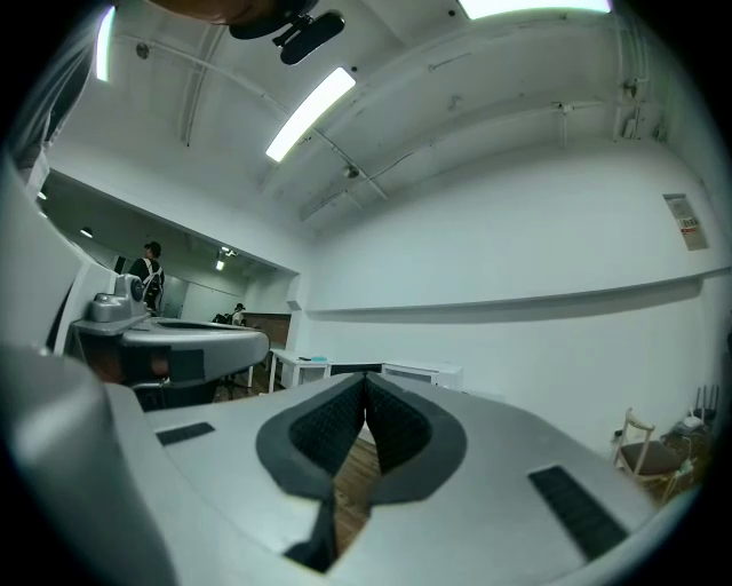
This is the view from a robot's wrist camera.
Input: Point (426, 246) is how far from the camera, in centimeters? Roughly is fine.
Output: 154 cm.
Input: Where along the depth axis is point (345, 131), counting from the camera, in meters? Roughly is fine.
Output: 1.44 m.
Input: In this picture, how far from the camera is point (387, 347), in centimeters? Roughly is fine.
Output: 170 cm.
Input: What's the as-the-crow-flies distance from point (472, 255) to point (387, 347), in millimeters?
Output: 1158 mm.
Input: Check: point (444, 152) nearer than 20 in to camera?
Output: Nope.
